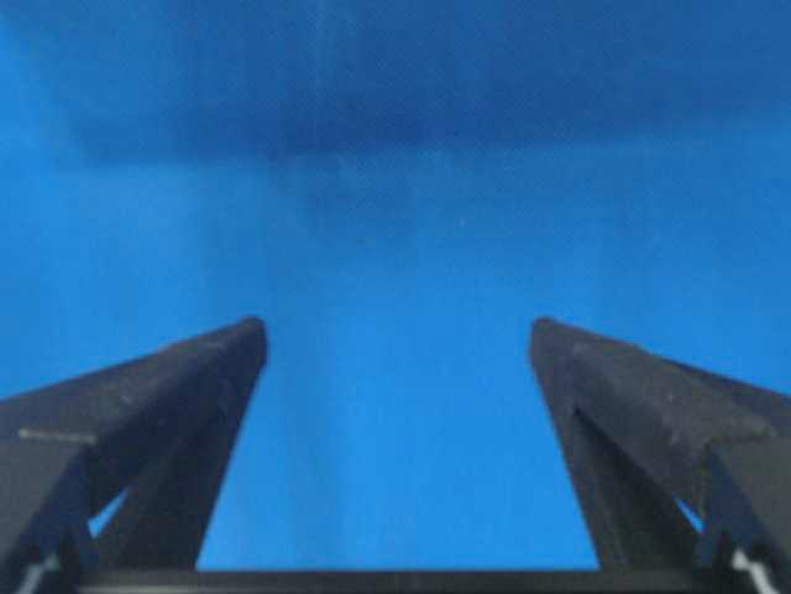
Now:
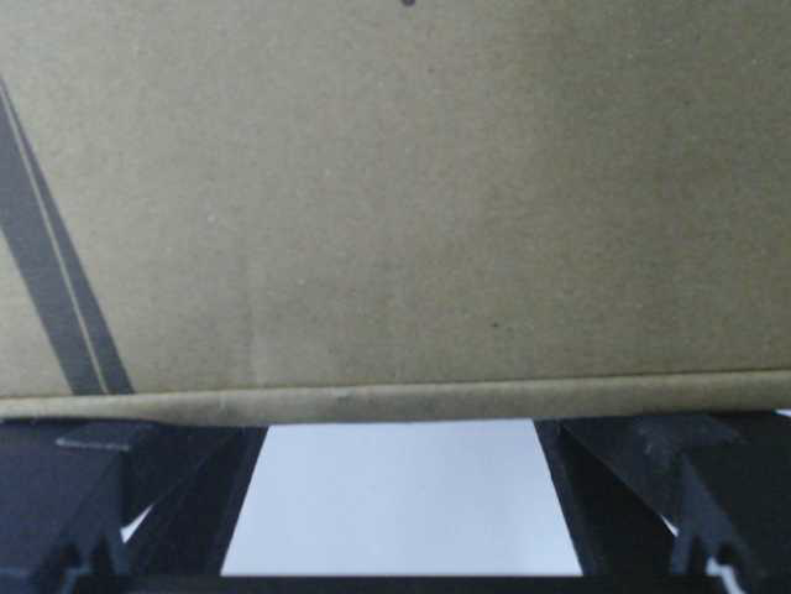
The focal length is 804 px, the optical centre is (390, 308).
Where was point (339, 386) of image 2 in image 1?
out of view
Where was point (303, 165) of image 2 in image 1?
out of view
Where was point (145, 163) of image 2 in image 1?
out of view
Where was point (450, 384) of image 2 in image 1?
out of view
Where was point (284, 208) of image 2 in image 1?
out of view
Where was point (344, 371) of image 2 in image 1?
out of view
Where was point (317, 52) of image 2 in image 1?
out of view
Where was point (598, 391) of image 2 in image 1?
out of view
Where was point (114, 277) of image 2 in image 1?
out of view
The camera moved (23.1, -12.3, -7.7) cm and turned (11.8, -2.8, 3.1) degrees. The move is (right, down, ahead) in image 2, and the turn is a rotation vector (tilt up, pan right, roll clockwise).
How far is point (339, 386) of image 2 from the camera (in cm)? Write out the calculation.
In image 1: out of view, so can't triangulate
Depth ≈ 9.8 cm
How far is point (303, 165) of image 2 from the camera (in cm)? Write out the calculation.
In image 1: out of view, so can't triangulate
Depth ≈ 8.9 cm
